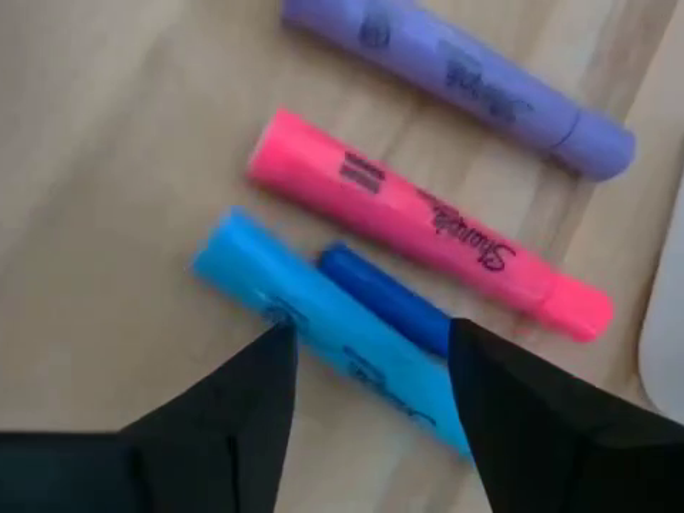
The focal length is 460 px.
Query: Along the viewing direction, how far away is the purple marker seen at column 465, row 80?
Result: Looks like 5 inches.
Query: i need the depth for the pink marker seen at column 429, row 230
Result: It's 5 inches away.
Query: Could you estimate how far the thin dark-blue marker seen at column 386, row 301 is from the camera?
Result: Estimated at 5 inches.
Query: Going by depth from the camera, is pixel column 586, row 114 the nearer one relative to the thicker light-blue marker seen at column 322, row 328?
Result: no
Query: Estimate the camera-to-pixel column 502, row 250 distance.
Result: Roughly 5 inches from the viewpoint.
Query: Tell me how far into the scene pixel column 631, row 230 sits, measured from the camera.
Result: Approximately 6 inches.
